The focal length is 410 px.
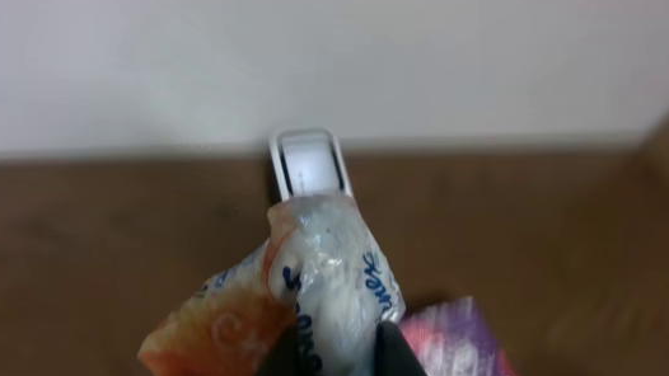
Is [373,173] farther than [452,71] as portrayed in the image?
Yes

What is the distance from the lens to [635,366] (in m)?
0.525

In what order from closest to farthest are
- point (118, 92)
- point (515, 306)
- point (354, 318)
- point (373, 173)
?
1. point (354, 318)
2. point (118, 92)
3. point (515, 306)
4. point (373, 173)

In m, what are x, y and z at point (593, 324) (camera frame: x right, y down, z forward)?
(0.353, 0.187, 0.550)

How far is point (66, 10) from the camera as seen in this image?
1.250ft

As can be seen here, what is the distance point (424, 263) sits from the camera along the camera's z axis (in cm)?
54.6

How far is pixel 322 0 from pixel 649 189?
731 mm

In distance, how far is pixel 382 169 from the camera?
63.4 centimetres

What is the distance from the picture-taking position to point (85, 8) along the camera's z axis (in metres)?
0.384

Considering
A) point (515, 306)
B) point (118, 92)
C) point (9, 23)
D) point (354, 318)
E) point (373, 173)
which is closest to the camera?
point (354, 318)

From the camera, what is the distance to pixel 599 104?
725 millimetres

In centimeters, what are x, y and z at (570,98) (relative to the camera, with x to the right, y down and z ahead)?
(39.2, -14.9, 68.5)

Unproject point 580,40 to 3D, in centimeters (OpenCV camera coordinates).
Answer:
(34.6, -20.8, 58.1)

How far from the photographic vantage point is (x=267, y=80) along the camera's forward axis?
501 mm

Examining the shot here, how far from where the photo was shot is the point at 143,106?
0.485 meters

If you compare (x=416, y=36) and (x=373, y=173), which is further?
(x=373, y=173)

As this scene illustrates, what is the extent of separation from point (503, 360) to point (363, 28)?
39.6 centimetres

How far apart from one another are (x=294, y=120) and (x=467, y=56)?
24.5 centimetres

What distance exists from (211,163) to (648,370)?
63.9 centimetres

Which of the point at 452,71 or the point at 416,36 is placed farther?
the point at 452,71

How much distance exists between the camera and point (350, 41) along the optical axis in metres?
0.486

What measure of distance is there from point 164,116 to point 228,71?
100mm

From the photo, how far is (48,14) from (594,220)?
0.789 metres
